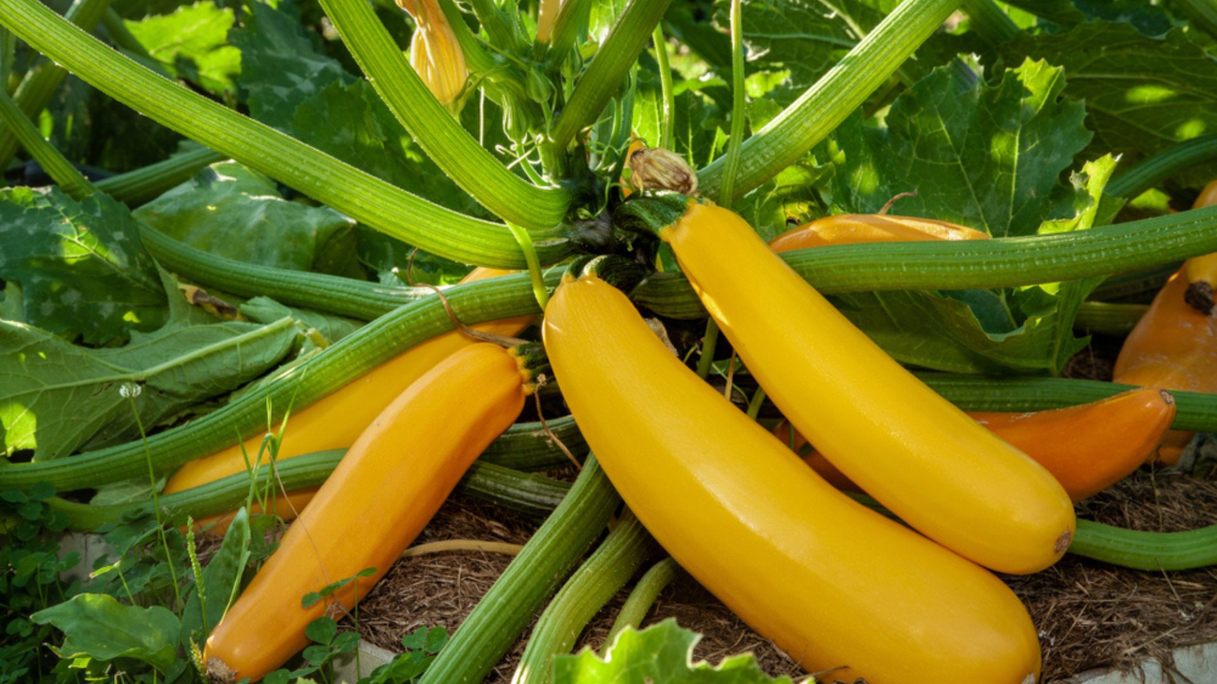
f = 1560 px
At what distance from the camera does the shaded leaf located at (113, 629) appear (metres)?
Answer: 0.651 m
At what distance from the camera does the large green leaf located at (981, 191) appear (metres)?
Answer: 0.782 m
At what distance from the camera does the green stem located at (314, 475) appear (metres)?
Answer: 0.740 m
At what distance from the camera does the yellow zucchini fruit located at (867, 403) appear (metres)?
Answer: 0.638 m
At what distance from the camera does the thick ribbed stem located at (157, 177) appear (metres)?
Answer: 0.998 m
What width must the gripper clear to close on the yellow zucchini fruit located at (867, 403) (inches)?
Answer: 1.8 in
